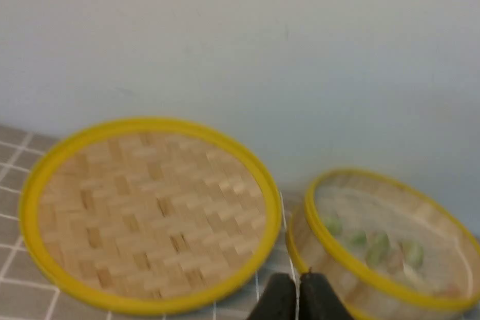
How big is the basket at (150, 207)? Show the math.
Actual span ~ 25.6 cm
Opposite edges: (20, 215), (280, 215)
Span in pixels = 280 - 20 = 260 px
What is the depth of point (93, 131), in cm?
52.2
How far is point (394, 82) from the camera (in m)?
0.610
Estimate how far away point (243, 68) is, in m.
0.568
